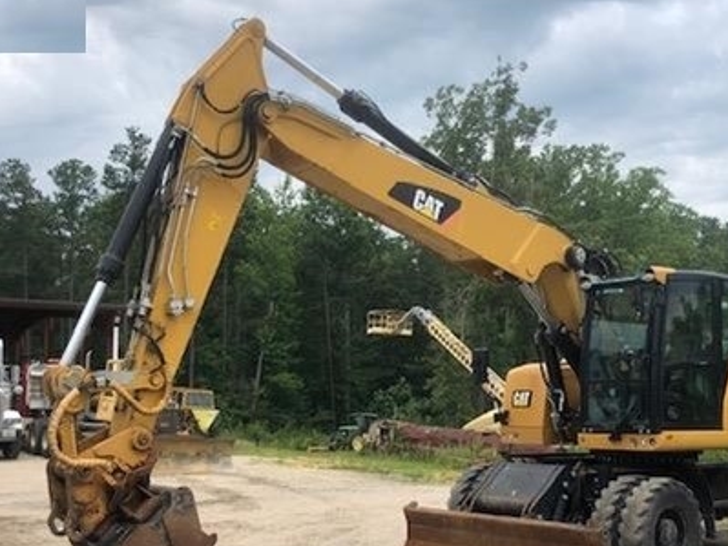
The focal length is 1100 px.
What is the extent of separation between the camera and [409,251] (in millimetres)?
54847

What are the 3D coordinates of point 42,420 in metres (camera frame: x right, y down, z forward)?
(-8.62, 3.99, 30.13)

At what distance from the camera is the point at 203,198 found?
335 inches

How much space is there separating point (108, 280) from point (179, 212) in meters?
0.83

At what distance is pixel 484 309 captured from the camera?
4209cm

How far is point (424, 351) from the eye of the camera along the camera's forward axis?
5284cm

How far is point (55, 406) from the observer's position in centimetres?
745

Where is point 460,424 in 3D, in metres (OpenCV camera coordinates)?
(3.63, 5.69, 40.88)

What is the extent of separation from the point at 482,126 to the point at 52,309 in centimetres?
2002

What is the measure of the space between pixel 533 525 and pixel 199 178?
3960mm

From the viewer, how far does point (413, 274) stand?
5493 centimetres

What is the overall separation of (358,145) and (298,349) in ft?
150

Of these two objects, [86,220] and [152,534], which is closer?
[152,534]

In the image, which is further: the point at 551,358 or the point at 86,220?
the point at 86,220

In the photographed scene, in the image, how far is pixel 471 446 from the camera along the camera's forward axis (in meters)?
25.5

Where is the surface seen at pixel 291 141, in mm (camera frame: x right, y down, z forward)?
(-581, -1054, 8972)

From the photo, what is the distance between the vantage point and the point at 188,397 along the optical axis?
1370 inches

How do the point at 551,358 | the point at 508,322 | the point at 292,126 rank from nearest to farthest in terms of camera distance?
1. the point at 292,126
2. the point at 551,358
3. the point at 508,322

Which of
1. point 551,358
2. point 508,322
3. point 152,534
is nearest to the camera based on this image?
point 152,534

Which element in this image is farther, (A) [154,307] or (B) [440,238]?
(B) [440,238]

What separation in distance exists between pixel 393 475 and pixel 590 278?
1223cm

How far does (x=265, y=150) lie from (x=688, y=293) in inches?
162

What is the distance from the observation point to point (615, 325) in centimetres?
1018
